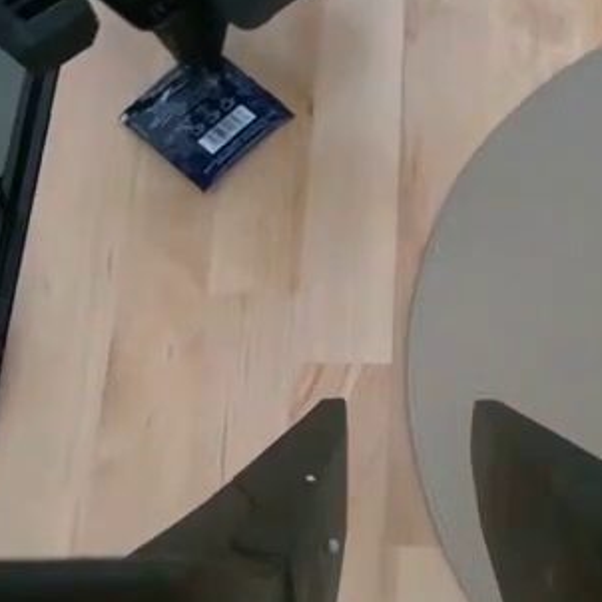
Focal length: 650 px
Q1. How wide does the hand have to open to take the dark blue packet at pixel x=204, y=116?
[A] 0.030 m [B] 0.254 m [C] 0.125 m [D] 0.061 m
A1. [D] 0.061 m

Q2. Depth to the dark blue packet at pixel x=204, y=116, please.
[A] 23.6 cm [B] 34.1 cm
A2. [B] 34.1 cm

